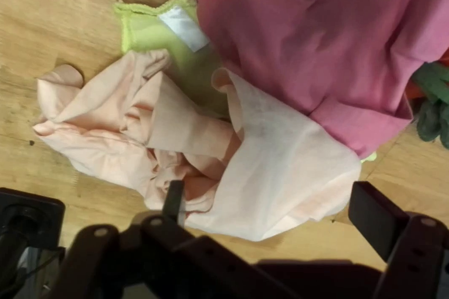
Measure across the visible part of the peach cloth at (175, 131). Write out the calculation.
Physical size ~ 26.0 cm
Endpoints: (55, 68), (329, 213)
Size in the image = sqrt((329 - 55)**2 + (213 - 68)**2) = 310 px
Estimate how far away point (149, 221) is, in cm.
11.4
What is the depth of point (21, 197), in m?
0.343
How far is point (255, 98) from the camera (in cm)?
20.3
